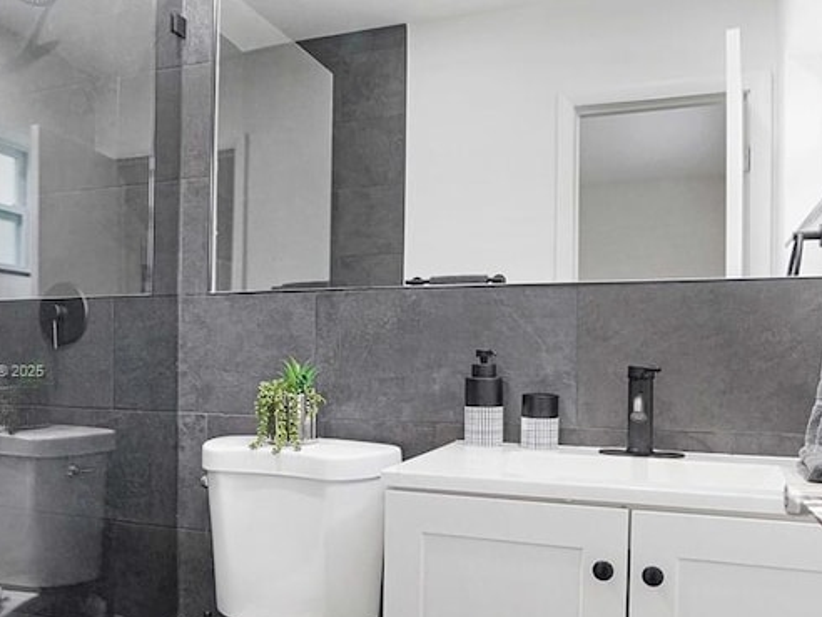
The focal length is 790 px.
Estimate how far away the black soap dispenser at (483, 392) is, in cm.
163.6
